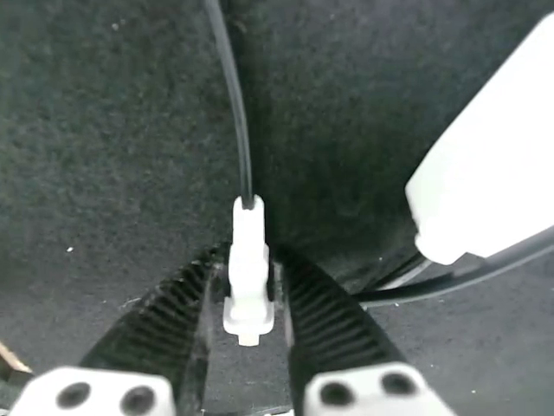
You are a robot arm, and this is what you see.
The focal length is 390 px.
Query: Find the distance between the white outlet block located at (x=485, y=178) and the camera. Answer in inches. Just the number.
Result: 3.2
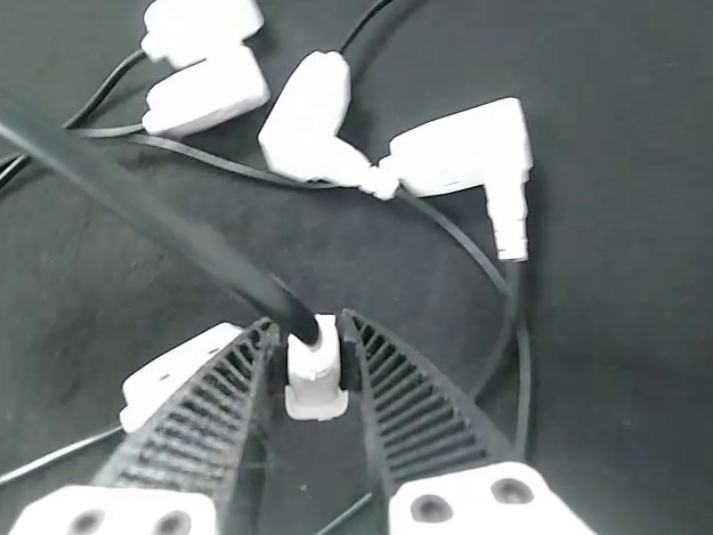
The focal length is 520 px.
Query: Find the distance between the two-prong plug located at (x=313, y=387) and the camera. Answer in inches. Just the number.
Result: 4.8
